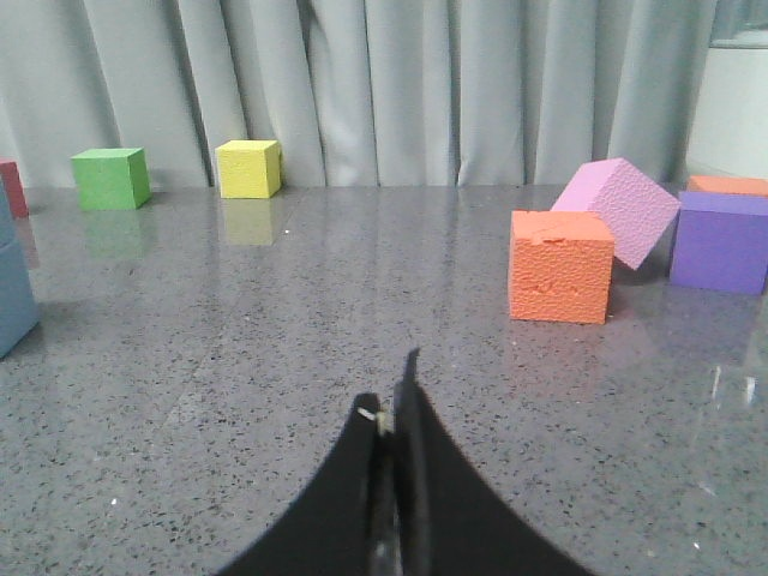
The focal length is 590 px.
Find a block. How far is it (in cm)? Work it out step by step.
Location: (612, 189)
Edge pixels: (575, 174), (659, 237)
Apparent span = √((659 - 575)² + (237 - 174)²) = 105 px
Real span ≈ 8.1 cm
Distance from the camera = focal length · real span / apparent span = 590 · 8.1 / 105 = 45.5 cm
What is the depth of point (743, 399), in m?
0.305
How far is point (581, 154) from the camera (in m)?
0.753
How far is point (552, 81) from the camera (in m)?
0.714
